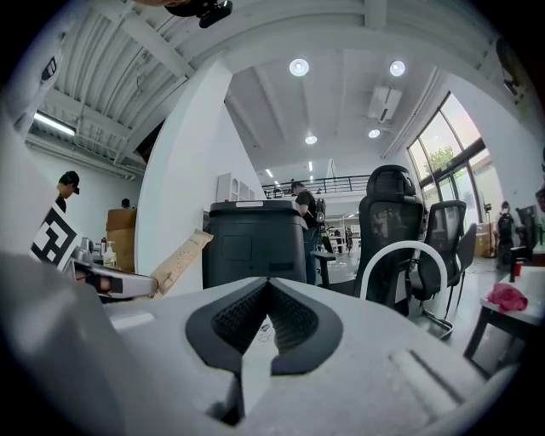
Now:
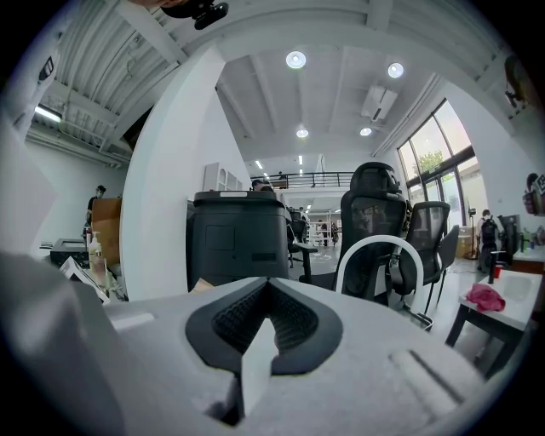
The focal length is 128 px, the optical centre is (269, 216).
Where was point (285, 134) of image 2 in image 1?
[294, 142]
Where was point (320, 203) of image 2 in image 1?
[333, 208]
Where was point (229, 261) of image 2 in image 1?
[246, 271]
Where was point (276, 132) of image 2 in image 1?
[284, 140]
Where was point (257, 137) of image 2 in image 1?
[266, 146]
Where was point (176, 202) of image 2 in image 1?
[192, 213]
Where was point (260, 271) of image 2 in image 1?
hidden
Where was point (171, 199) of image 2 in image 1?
[187, 210]
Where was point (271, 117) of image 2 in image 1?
[279, 126]
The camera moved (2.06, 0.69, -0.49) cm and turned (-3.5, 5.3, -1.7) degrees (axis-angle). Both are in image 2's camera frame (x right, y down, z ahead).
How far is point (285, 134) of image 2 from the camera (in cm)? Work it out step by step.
Match in image 1: (294, 142)
Lens distortion: too large to triangulate
Depth by eye: about 510.6 cm
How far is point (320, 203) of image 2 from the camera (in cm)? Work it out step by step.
Match in image 1: (333, 208)
Lens distortion: small
With the camera's turn undone = (333, 208) rotated by (3.5, -5.3, 1.7) degrees = (319, 202)
Disparity in x = 319 - 320 = -1 px, too small to triangulate
Depth by eye: about 553.8 cm
